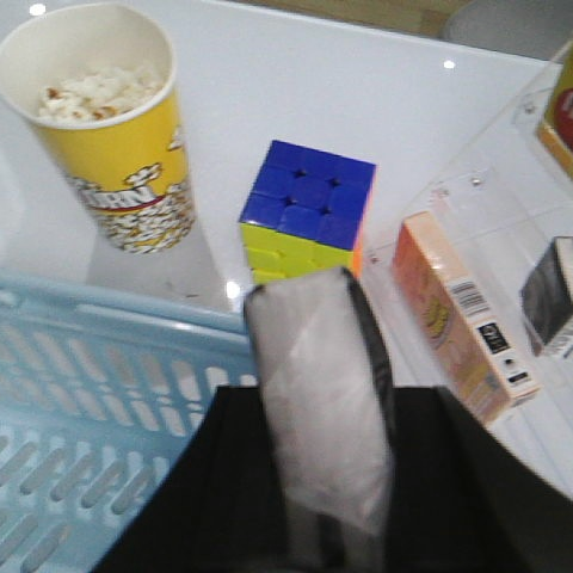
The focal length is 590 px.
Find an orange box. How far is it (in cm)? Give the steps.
Position in the image: (462, 310)
Opposite edges: (399, 232), (507, 408)
Size in pixels = √((507 − 399)² + (408 − 232)²) = 206 px
Actual size ≈ 15.5 cm
Distance = focal length × actual size ÷ size in pixels = 590 × 15.5 ÷ 206 = 44.4 cm
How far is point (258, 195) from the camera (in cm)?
44.9
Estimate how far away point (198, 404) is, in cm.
35.7
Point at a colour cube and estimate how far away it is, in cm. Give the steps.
Position in the image: (302, 209)
Opposite edges: (243, 208), (361, 227)
Size in pixels = √((361 − 243)² + (227 − 208)²) = 120 px
Actual size ≈ 9.0 cm
Distance = focal length × actual size ÷ size in pixels = 590 × 9.0 ÷ 120 = 44.2 cm
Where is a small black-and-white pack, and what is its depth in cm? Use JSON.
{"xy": [564, 297], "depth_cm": 36.1}
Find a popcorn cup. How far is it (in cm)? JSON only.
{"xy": [111, 133], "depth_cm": 37.2}
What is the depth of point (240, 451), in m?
0.098
